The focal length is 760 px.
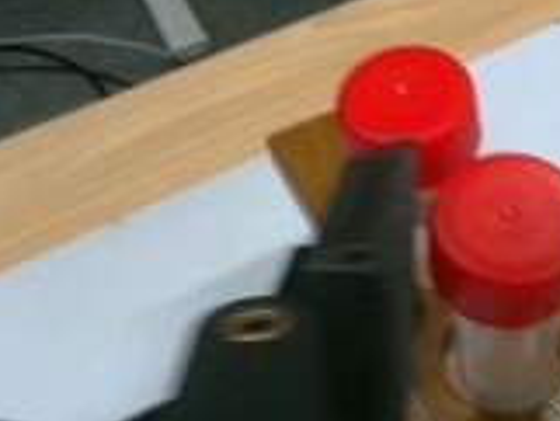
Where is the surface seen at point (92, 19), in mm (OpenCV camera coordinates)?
(-347, -369, 1547)

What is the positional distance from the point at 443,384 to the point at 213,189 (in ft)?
0.58

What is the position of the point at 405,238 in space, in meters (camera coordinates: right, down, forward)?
(0.014, 0.003, 0.082)

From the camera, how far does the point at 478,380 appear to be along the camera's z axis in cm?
10.7

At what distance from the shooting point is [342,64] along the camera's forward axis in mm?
358

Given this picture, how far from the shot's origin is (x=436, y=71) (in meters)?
0.10

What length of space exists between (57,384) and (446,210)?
0.649ft

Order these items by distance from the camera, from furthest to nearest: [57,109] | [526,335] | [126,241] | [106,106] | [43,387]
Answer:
1. [57,109]
2. [106,106]
3. [126,241]
4. [43,387]
5. [526,335]

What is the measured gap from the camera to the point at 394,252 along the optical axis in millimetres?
77

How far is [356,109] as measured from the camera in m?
0.10

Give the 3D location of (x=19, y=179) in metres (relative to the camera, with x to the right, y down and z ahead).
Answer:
(-0.106, -0.014, 0.351)

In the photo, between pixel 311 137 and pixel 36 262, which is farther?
pixel 36 262

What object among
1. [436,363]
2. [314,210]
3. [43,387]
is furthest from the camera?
[43,387]

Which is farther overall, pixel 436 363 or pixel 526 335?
pixel 436 363

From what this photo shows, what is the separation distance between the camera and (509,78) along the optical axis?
298 millimetres

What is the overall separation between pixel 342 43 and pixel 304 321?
1.029ft

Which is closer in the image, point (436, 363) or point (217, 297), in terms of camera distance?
point (436, 363)

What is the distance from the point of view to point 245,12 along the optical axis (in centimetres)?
145.9

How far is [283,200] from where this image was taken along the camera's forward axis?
28.3cm

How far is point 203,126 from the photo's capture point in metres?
0.35

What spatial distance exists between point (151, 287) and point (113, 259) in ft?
0.07

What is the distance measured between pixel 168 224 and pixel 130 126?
87 mm

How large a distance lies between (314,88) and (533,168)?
10.70 inches
